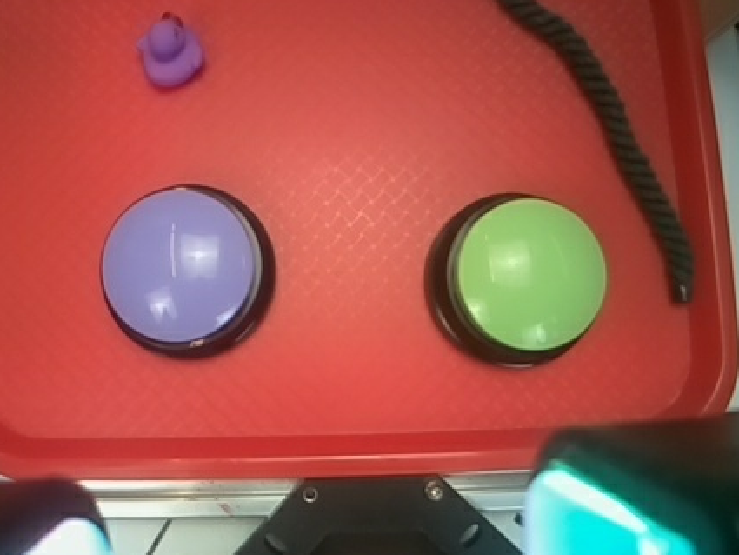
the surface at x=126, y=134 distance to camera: 11.8 inches
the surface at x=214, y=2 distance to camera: 12.3 inches
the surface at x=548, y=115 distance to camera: 12.6 inches
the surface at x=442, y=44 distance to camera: 12.6 inches
